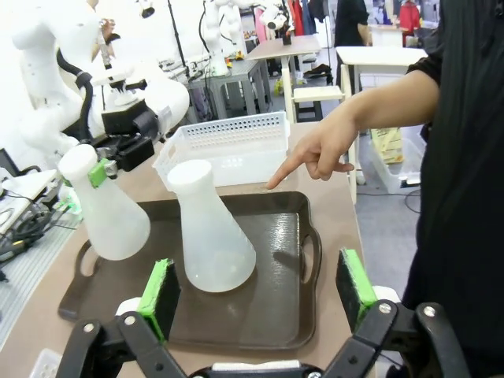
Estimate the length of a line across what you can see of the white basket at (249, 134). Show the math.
Actual size ≈ 31.7 cm
Edges: (155, 162), (287, 144)
Size in pixels = sqrt((287 - 155)^2 + (162 - 144)^2) = 133 px
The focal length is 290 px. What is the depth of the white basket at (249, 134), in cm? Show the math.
Distance = focal length * actual size / size in pixels = 290 * 31.7 / 133 = 69.1 cm
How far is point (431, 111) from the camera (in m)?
0.360
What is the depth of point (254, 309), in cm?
34.8
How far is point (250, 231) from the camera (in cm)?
47.2
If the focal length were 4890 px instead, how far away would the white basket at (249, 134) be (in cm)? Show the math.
Distance = focal length * actual size / size in pixels = 4890 * 31.7 / 133 = 1165.5 cm
